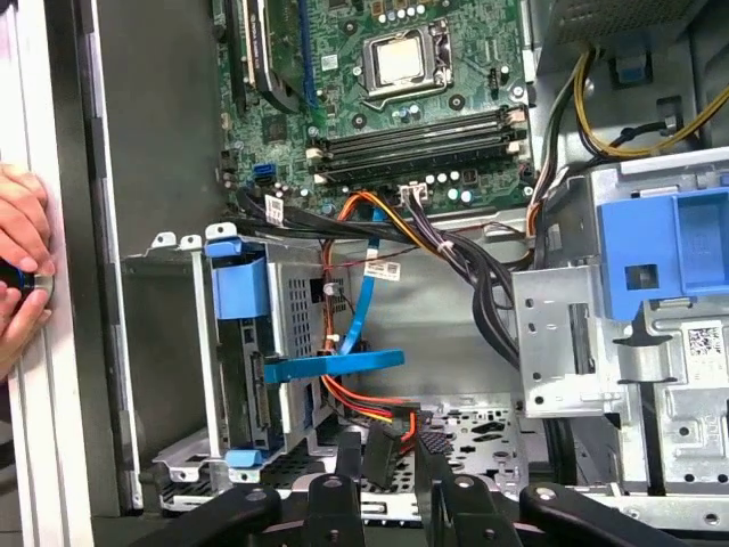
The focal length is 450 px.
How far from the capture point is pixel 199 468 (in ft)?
0.763

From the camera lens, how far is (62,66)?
0.231m

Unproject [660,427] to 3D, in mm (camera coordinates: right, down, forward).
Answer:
(117, 58, 175)

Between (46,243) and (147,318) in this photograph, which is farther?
(46,243)

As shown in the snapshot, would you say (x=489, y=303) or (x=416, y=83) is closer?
(x=489, y=303)

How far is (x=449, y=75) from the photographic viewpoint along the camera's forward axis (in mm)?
332

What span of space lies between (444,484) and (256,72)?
0.920 feet

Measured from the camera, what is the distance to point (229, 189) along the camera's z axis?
1.245 ft

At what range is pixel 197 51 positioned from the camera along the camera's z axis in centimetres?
36.2

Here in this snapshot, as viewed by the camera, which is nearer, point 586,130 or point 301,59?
point 586,130

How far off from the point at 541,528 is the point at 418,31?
0.335 meters

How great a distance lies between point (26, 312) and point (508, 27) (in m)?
0.489

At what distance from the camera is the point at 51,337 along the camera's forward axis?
18.01 inches

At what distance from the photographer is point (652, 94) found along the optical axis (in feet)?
1.020

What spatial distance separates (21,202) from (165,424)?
0.312 metres

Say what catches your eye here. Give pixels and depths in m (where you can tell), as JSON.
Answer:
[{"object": "thin blue cable", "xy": [361, 301]}, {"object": "black plug", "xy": [381, 455], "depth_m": 0.190}]

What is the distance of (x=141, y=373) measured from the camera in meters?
0.270

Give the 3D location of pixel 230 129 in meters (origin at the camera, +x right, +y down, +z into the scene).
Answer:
(-0.112, -0.128, 0.383)
